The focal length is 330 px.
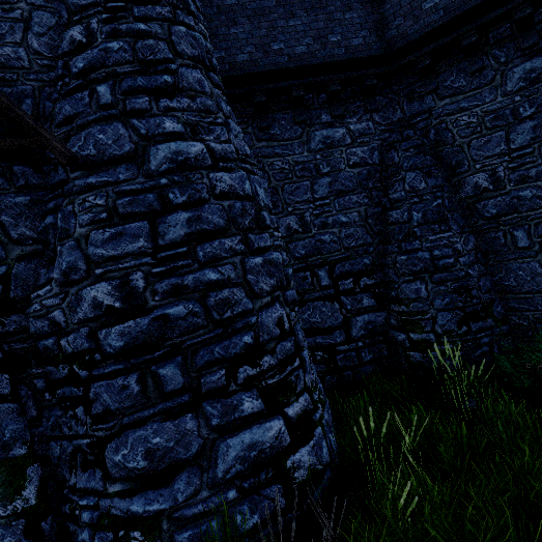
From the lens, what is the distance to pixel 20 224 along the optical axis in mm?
4683

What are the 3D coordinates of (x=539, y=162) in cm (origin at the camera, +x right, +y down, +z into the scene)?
(598, -245, 741)

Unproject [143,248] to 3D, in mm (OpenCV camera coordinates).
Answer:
(-1697, -310, 4337)

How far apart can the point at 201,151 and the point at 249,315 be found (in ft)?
8.31

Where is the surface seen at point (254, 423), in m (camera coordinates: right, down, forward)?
(-0.24, 2.06, 4.66)

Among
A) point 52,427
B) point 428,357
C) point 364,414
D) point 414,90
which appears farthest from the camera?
point 414,90

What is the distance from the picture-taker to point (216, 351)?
4.55 meters

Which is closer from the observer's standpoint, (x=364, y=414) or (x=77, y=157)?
(x=77, y=157)

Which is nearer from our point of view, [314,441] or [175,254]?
[175,254]

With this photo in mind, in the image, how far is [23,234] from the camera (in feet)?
15.4

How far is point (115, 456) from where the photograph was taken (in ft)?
13.8

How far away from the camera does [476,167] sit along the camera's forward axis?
811 cm

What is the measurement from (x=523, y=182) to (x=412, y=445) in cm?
641

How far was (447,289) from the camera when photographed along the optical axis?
24.8ft

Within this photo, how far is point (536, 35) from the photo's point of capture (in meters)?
6.94

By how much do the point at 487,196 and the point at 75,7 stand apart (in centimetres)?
926

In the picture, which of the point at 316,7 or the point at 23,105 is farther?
the point at 316,7

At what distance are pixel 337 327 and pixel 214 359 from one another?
190 inches

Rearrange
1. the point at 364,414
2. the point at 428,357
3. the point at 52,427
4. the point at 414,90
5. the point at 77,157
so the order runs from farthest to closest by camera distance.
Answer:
the point at 414,90
the point at 428,357
the point at 364,414
the point at 52,427
the point at 77,157

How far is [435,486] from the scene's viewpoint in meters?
3.94

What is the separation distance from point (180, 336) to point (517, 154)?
8352 mm

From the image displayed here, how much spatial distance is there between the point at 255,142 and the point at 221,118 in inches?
121

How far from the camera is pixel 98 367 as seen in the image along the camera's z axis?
4326mm
